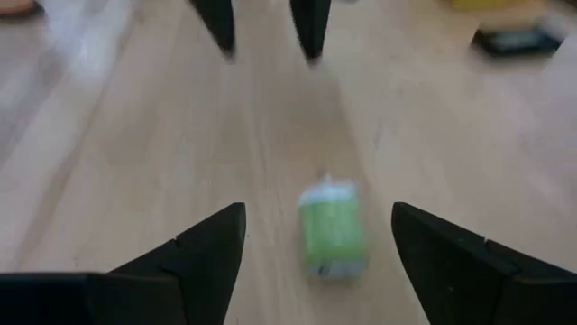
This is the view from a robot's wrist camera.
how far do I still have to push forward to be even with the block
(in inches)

0.6 in

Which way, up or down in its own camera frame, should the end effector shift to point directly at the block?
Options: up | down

down

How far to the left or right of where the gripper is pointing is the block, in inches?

0.3 in right

